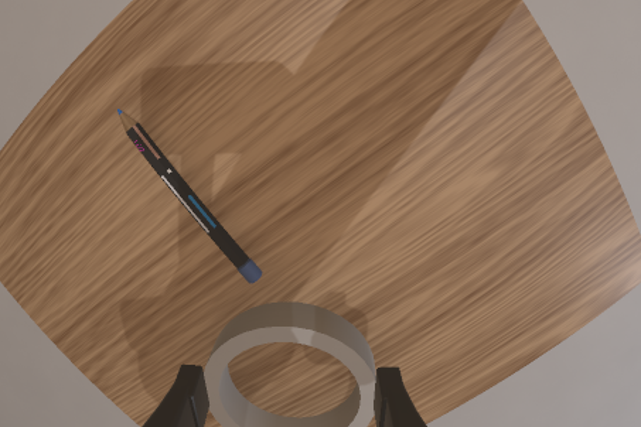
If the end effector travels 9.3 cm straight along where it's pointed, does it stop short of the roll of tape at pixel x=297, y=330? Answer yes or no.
no
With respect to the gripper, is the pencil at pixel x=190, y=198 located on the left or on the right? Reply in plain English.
In the photo, the pencil at pixel x=190, y=198 is found to the left of the gripper.
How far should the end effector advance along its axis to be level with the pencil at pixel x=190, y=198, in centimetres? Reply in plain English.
For the fingertips to be even with the pencil at pixel x=190, y=198, the arm must advance 7.7 cm.
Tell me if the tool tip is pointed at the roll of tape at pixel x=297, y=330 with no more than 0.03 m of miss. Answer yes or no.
yes
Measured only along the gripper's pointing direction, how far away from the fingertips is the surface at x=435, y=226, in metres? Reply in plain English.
To be level with the surface at x=435, y=226, the gripper must still advance 0.079 m.
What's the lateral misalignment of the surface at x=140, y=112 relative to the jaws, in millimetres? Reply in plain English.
The lateral offset of the surface at x=140, y=112 from the gripper fingertips is 75 mm to the left.
